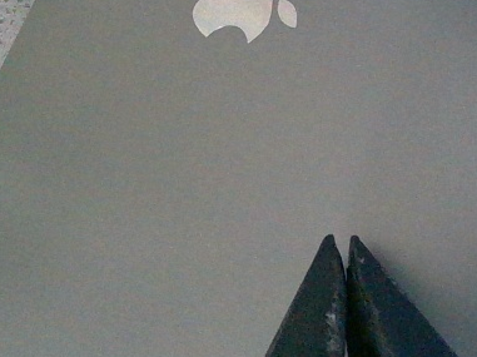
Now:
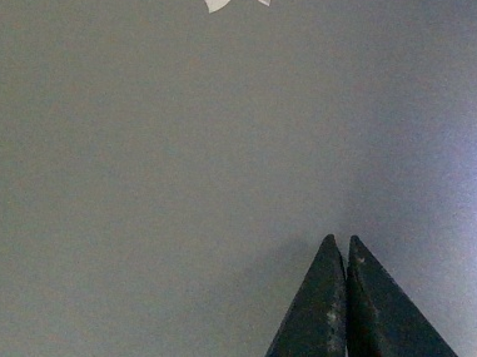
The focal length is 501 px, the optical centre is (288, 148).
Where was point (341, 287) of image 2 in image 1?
on the gripper
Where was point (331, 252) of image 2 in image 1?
on the gripper
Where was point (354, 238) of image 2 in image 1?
on the gripper
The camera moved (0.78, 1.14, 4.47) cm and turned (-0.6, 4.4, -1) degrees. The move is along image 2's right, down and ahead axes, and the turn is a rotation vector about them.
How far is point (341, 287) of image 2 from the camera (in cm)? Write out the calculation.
Same point in image 1: it moves with the camera, so can't triangulate
Depth by eye ≈ 8.1 cm
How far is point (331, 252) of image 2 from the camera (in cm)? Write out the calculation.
Same point in image 1: it moves with the camera, so can't triangulate
Depth by eye ≈ 8.5 cm
